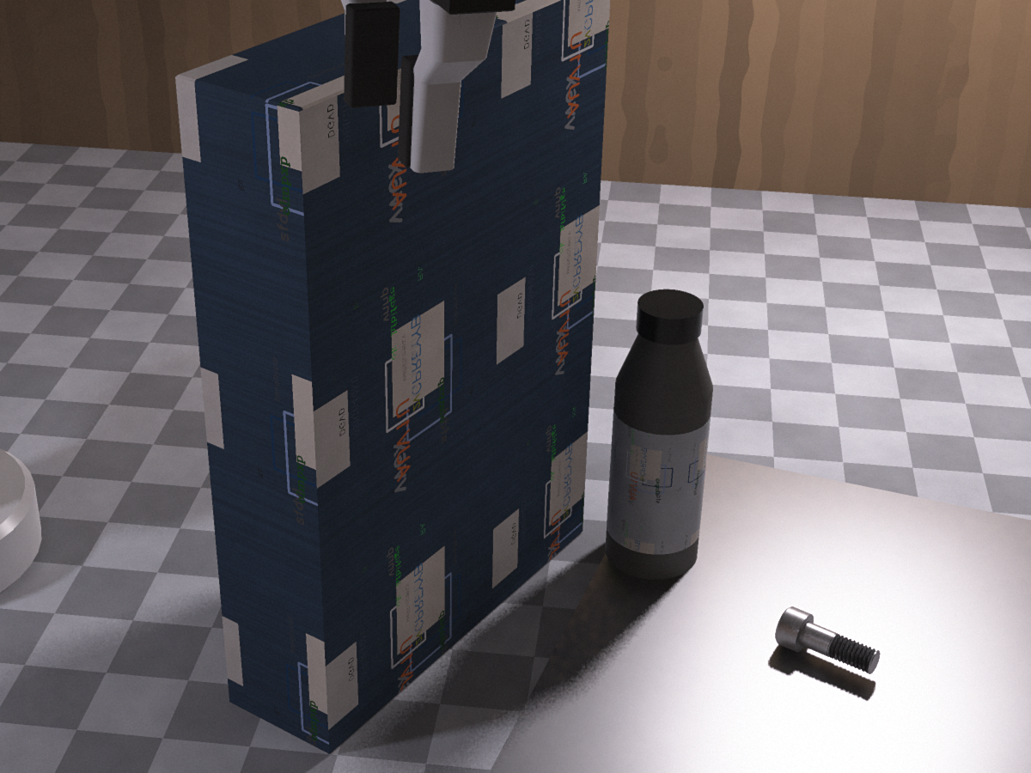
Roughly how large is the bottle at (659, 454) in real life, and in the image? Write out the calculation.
Real size ≈ 14.4 cm
Opposite edges: (650, 579), (671, 289)
Apparent size = √((671 - 650)² + (579 - 289)²) = 291 px
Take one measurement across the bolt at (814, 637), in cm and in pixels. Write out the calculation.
Real size ≈ 4.7 cm
Opposite edges: (779, 622), (877, 664)
Apparent size = √((877 - 779)² + (664 - 622)²) = 107 px
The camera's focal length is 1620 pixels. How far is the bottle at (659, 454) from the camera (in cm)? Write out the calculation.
Distance from the camera = focal length · real size / apparent size = 1620 · 14.4 / 291 = 80.2 cm
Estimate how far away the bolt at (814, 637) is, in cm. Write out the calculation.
Distance from the camera = focal length · real size / apparent size = 1620 · 4.7 / 107 = 71.2 cm
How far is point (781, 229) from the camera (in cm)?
114.7
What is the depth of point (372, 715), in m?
0.696
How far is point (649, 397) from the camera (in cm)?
73.7
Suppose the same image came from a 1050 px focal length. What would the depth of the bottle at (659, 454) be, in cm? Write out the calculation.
Distance from the camera = focal length · real size / apparent size = 1050 · 14.4 / 291 = 52.0 cm
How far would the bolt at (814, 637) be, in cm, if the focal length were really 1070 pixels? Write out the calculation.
Distance from the camera = focal length · real size / apparent size = 1070 · 4.7 / 107 = 47.0 cm
